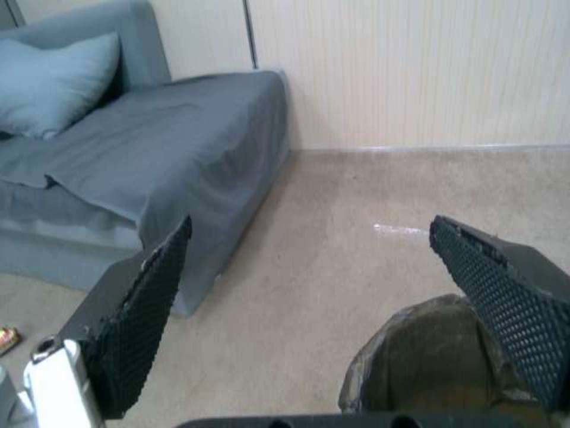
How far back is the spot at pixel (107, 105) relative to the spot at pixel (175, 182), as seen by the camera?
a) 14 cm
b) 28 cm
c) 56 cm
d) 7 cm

c) 56 cm

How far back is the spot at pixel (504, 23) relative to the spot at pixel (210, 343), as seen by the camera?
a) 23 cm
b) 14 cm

a) 23 cm

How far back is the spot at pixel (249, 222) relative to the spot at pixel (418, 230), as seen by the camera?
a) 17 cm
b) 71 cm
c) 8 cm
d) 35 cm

a) 17 cm

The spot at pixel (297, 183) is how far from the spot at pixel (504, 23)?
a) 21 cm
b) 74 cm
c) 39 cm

b) 74 cm

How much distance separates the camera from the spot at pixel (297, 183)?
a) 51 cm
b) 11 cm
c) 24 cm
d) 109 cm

d) 109 cm

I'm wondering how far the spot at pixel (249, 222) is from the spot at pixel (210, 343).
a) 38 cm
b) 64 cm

a) 38 cm

